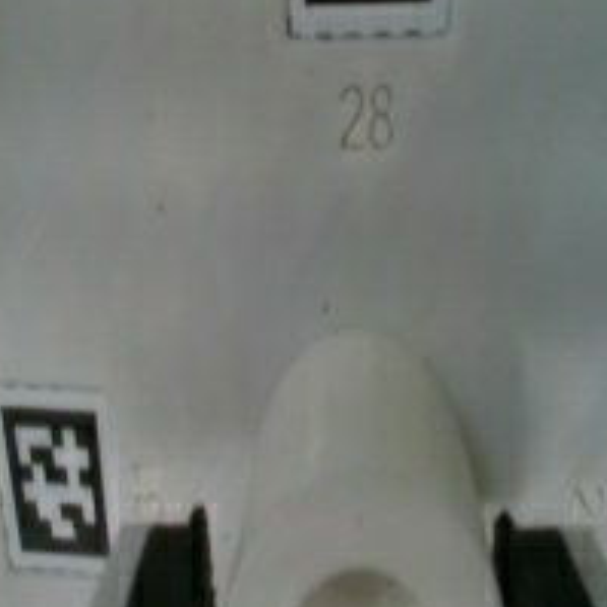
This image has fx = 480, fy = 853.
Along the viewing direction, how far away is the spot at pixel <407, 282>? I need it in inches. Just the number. 3.4
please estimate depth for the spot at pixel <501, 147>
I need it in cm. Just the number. 8.1
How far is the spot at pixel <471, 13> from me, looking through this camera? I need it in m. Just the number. 0.078
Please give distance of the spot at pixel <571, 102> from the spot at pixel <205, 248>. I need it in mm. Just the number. 65
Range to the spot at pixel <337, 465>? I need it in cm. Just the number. 7.0
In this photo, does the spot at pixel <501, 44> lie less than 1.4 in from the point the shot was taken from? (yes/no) No
